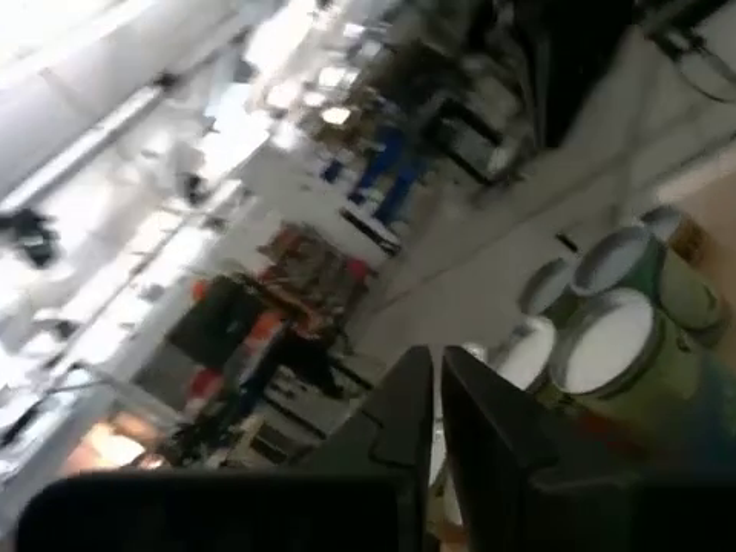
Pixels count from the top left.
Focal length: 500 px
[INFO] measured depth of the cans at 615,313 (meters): 0.26
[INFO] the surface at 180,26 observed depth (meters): 3.90
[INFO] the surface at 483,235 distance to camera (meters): 3.97
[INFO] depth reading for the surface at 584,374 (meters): 0.25
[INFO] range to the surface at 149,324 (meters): 4.37
